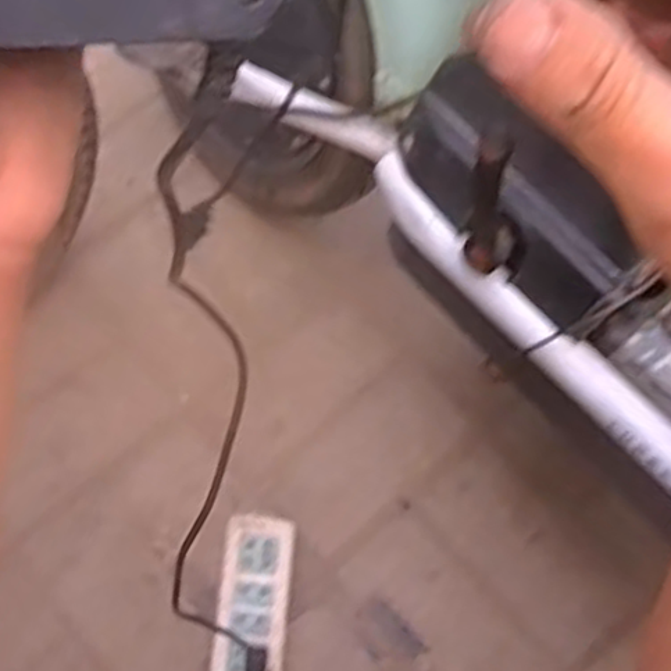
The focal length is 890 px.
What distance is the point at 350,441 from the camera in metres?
0.826

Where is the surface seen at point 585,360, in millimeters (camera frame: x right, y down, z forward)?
(155, 16, 572)

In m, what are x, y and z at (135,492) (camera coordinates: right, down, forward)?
(-0.186, 0.146, 0.808)

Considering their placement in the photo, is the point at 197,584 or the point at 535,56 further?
the point at 197,584

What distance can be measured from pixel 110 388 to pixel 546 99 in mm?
701

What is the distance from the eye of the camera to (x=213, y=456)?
2.671 ft

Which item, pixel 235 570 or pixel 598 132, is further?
pixel 235 570

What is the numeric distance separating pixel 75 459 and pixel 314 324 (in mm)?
263

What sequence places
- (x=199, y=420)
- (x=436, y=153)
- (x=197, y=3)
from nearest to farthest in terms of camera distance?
(x=197, y=3)
(x=436, y=153)
(x=199, y=420)

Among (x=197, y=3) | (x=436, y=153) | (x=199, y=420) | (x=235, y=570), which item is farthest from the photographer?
(x=199, y=420)

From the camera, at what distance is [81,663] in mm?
736

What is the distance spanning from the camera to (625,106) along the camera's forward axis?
0.194 m

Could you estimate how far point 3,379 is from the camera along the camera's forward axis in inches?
9.83

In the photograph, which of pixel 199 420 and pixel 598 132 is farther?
pixel 199 420

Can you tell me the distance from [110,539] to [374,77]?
0.460 meters

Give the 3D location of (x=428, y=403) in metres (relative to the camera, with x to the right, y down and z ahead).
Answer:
(0.085, 0.064, 0.838)

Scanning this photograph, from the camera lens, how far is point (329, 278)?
0.887 m

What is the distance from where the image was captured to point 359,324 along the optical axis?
2.854 feet

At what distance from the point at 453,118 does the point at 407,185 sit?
0.054 m

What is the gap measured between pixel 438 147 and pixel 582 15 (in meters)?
0.381

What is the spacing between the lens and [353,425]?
832mm

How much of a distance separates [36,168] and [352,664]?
63.6 cm

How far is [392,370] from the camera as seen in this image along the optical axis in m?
0.853
